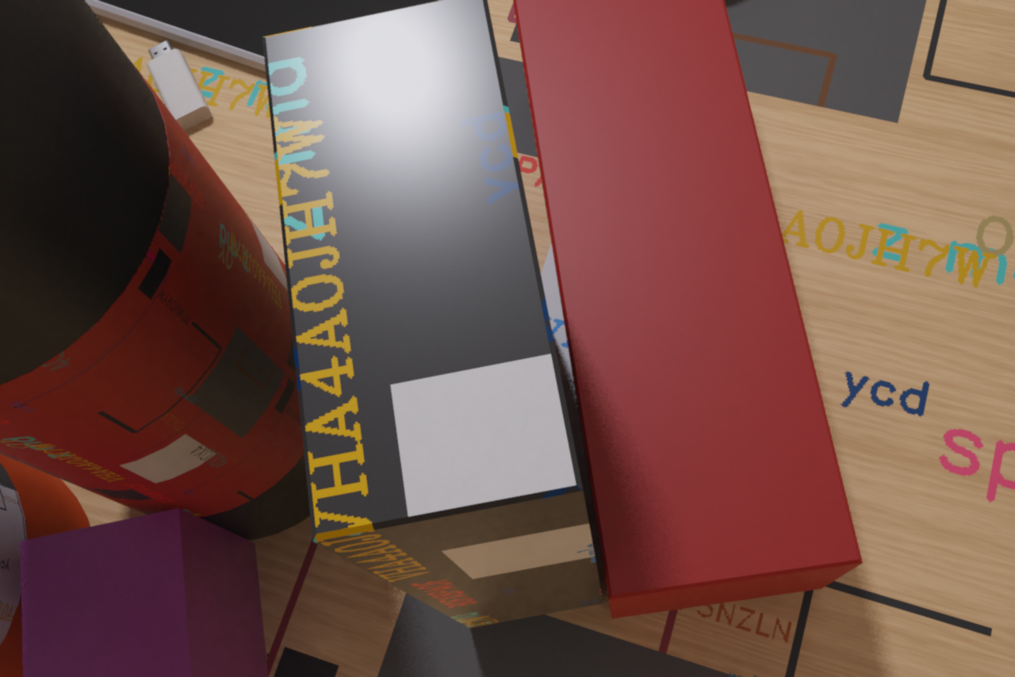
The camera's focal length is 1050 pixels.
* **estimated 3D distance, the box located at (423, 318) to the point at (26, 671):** 161 mm
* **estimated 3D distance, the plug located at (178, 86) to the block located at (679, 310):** 202 mm
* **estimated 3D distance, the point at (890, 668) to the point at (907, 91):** 181 mm
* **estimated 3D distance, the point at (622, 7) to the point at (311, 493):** 198 mm
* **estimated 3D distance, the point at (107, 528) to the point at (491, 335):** 150 mm
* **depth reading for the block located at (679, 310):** 264 mm
